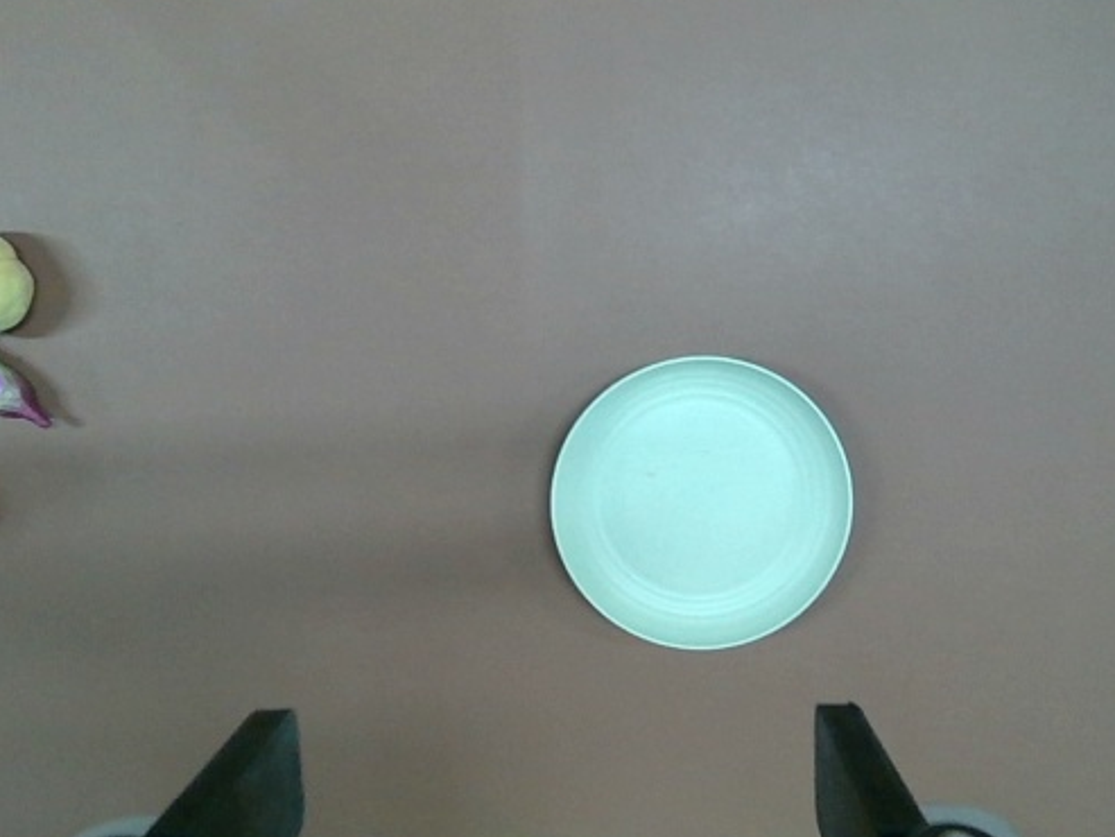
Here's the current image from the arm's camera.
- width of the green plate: 225 mm
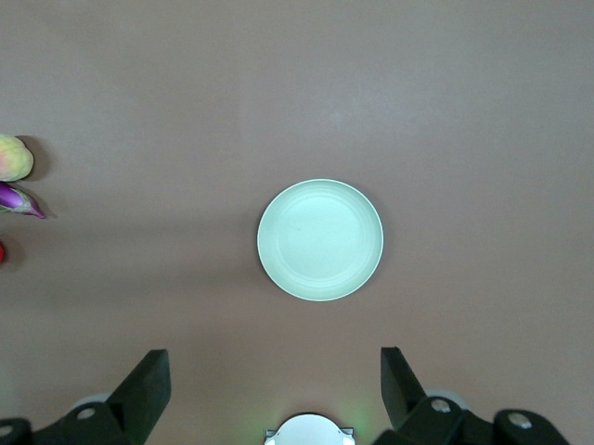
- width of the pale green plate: 224 mm
